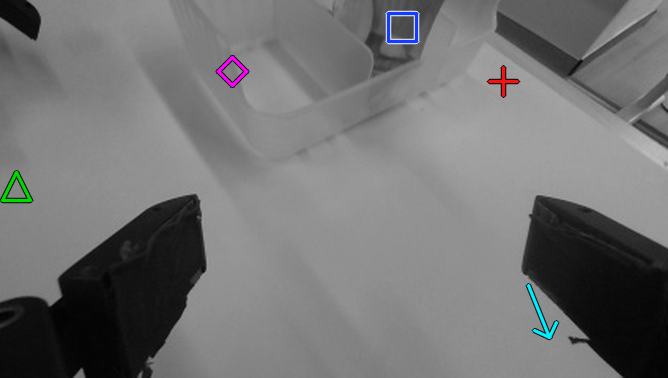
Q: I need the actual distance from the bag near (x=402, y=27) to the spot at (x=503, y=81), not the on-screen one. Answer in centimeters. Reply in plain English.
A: Best guess: 15.1 cm.
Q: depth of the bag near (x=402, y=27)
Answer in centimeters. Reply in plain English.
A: I'd estimate 21.8 cm.
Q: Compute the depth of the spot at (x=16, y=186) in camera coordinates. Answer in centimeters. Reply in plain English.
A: Roughly 20.9 cm.
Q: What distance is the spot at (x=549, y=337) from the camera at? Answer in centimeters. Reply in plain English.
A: About 19.4 cm from the camera.
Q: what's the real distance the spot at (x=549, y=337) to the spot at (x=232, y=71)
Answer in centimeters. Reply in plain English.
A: About 23.3 cm, straight-line.
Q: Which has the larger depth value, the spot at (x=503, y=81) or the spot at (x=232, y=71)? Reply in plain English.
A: The spot at (x=503, y=81), by depth.
